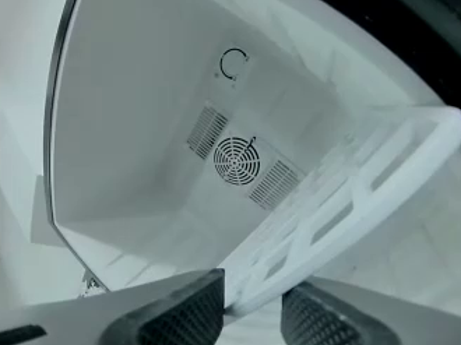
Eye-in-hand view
Query: Is the round fan grille's width bigger than 10 cm? Return JSON.
Result: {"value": false}
